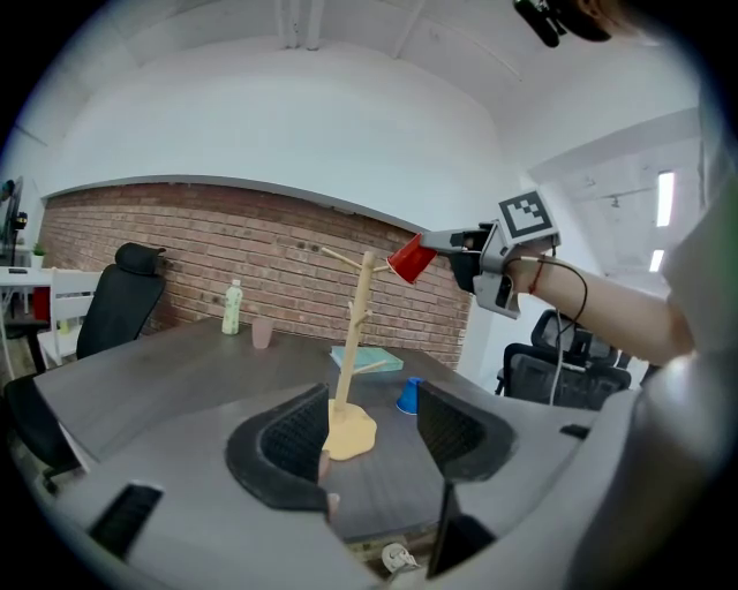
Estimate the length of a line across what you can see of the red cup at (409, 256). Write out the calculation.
Real span ≈ 5.0 cm
Edge pixels: (403, 248), (421, 271)
Span in the image = √((421 - 403)² + (271 - 248)²) = 29 px
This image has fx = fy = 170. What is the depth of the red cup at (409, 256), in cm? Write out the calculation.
Depth = focal length × real span / span in the image = 170 × 5.0 / 29 = 29.3 cm
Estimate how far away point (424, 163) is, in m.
0.833
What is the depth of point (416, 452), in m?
0.255
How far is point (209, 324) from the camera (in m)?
0.603
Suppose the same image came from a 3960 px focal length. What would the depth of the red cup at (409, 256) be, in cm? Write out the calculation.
Depth = focal length × real span / span in the image = 3960 × 5.0 / 29 = 682.8 cm
